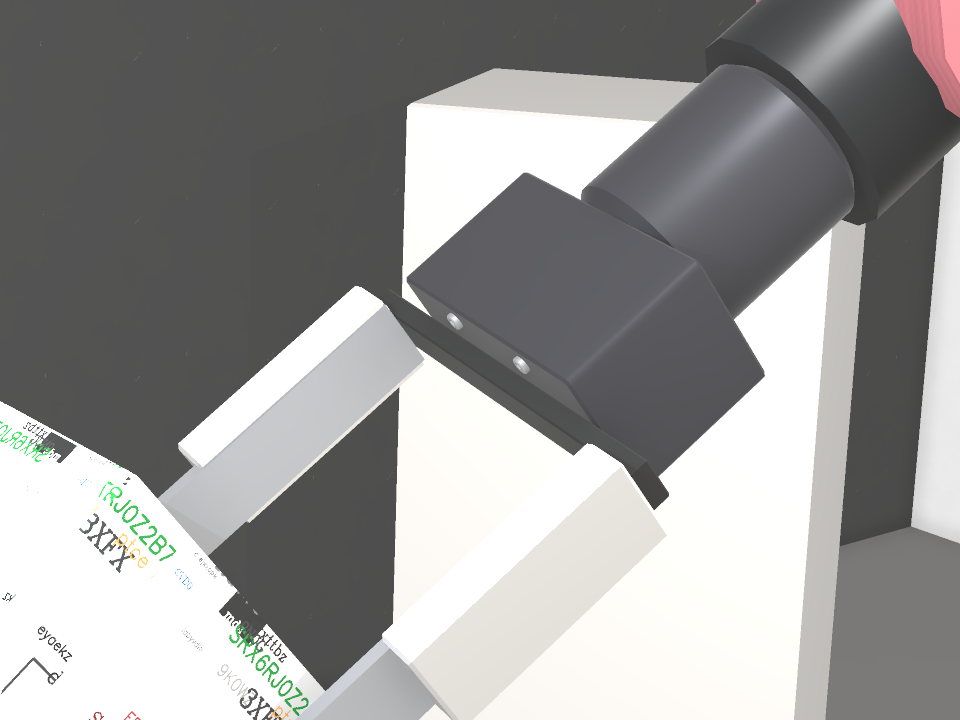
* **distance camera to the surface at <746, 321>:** 8 ft
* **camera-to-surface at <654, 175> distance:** 2 ft
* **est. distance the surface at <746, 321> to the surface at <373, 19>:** 4 ft
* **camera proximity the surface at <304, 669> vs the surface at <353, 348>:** the surface at <304, 669>
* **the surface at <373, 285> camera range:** 12 ft
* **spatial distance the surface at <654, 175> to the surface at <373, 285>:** 10 ft
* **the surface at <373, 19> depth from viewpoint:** 11 ft
